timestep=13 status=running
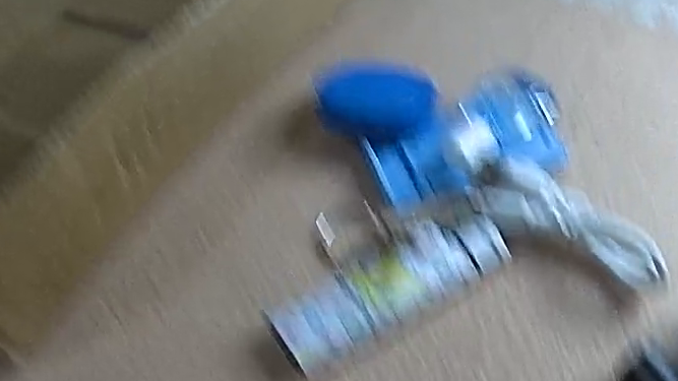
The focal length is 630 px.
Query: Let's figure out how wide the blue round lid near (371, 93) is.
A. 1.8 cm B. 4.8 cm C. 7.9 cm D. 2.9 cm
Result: B. 4.8 cm
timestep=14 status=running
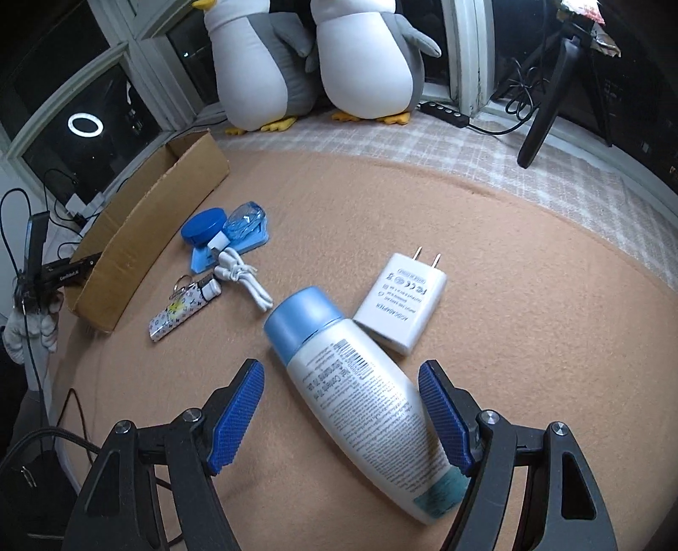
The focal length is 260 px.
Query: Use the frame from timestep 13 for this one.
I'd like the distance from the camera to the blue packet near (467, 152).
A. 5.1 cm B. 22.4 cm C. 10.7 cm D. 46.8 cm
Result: B. 22.4 cm
